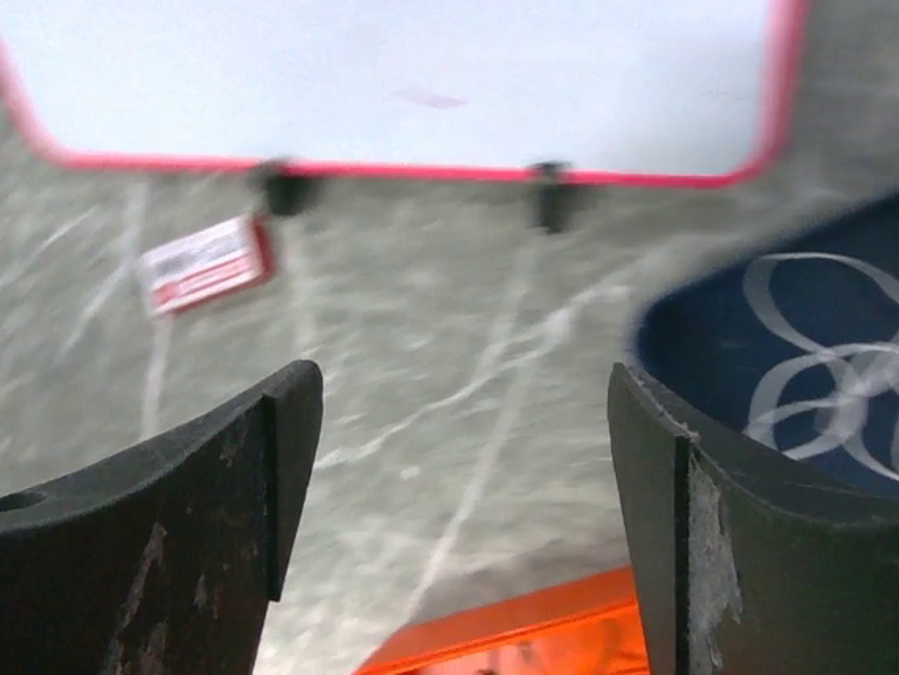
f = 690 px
Q1. Which sideways direction should the gripper take to stay clear of the whiteboard at <391, 45>?
A1. Right

Q2. fingertips short of the whiteboard at <391, 45> after moving the gripper 5 inches forward? Write 1 for yes and 0 for no.
A2. 1

